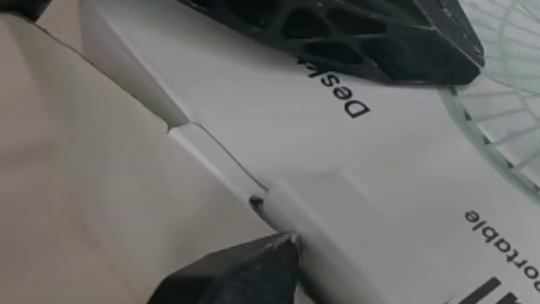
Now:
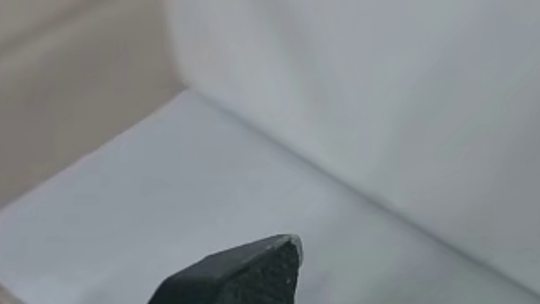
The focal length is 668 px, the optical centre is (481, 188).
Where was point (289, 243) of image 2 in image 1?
on the gripper
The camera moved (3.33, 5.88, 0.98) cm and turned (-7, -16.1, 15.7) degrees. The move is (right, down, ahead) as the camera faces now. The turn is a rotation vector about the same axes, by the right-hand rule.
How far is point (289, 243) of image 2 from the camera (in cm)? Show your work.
Same point in image 1: it moves with the camera, so can't triangulate
Depth ≈ 9.7 cm
